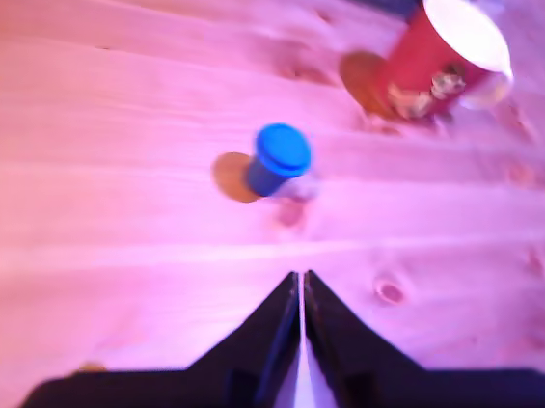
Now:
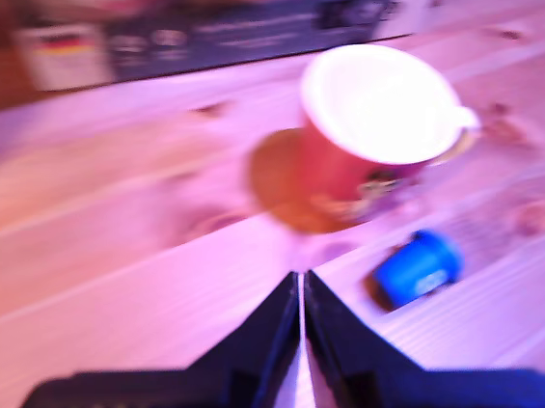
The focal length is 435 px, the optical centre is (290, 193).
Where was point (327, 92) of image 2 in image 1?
[434, 9]
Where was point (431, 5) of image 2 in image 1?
hidden
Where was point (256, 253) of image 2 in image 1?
[339, 108]
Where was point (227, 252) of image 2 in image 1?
[321, 99]
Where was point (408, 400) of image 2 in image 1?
on the gripper
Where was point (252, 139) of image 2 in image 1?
[349, 46]
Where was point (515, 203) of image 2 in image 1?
[510, 161]
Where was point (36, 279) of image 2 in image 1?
[200, 54]
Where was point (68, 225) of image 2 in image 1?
[225, 36]
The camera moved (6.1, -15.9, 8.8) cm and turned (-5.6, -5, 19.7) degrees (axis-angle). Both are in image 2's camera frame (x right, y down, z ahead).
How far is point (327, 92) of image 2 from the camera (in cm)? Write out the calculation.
Match in image 1: (434, 9)
Lens distortion: small
Corrected for the turn = (434, 9) rotated by (5.6, 5, -19.7) degrees = (401, -97)
Parallax in y = -97 - 92 = -189 px
Pixels from centre = -97 - 193 = -290 px
Depth = (focal length * move down - pixels from centre * move ahead) / parallax = (435 * (-15.9) - (-290) * 8.8) / (-189) = (-6916.5 - (-2552)) / (-189) = -4364.5 / (-189) = 23.1 cm
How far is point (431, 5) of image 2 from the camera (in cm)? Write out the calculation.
Match in image 1: hidden, so can't triangulate
Estimated depth ≈ 43.5 cm
